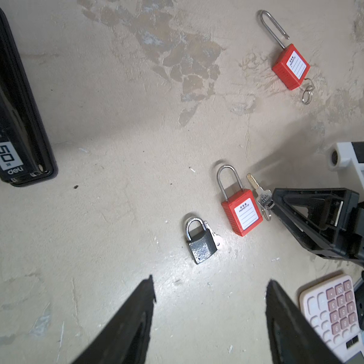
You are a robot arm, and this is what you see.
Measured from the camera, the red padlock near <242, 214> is 26.2cm away.
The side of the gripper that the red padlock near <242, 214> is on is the right.
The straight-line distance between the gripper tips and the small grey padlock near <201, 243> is 15.6cm.
